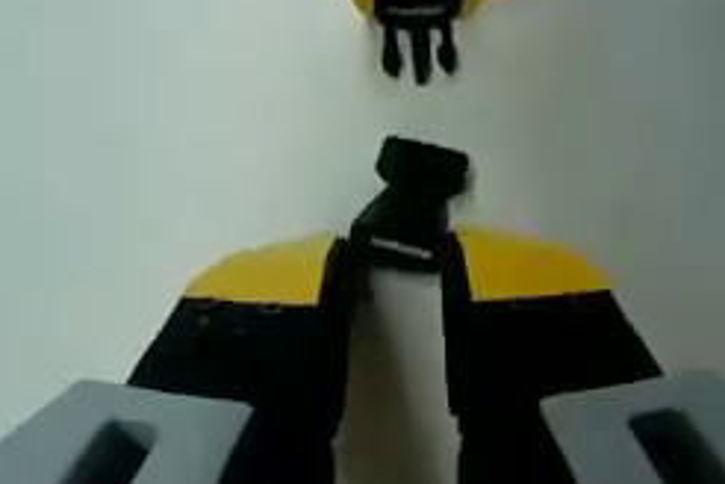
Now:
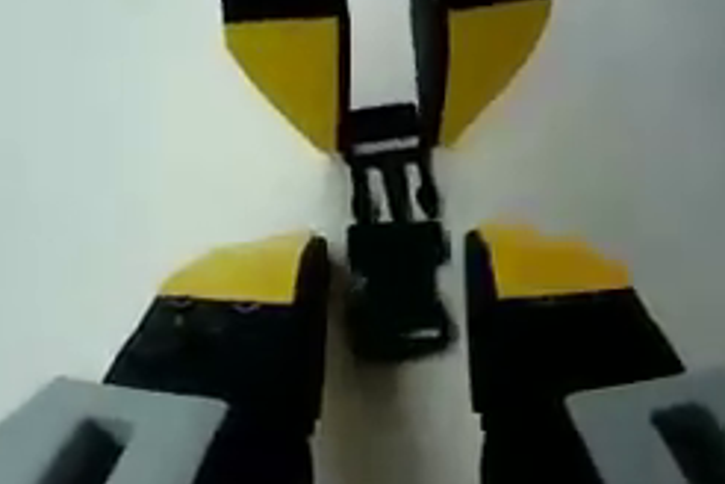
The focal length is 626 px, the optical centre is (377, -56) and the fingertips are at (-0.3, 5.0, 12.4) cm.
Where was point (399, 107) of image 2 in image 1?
out of view
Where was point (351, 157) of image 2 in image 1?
[385, 16]
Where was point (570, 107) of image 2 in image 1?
out of view
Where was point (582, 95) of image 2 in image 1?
out of view
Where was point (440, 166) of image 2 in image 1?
[460, 33]
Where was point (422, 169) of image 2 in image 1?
[444, 32]
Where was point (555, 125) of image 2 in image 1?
[562, 12]
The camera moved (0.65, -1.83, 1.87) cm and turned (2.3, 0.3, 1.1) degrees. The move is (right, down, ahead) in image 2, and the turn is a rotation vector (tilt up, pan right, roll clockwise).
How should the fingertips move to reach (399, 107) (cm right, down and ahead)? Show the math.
In image 1: out of view, so can't triangulate
Depth: about 14.0 cm
Right of the camera = (x - centre x) * depth / focal length = (399 - 377) * 14.0 / 626 = 0.5 cm
Down from the camera = (y - centre y) * depth / focal length = (107 - (-56)) * 14.0 / 626 = 3.6 cm
From the fingertips = (right, down, depth) - fingertips = (0.5, 3.6, 14.0) - (-0.3, 5.0, 12.4) = (0.8, -1.4, 1.6) cm
Between the fingers? no
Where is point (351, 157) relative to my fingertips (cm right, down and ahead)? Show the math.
In image 1: (385, 16)
Lens distortion: too large to triangulate
Depth: about 13.3 cm
Right of the camera: about -0.6 cm
Down from the camera: about 4.7 cm
From the fingertips = (right, down, depth) - fingertips = (-0.6, 4.7, 13.3) - (-0.3, 5.0, 12.4) = (-0.3, -0.3, 0.9) cm
Between the fingers? maybe
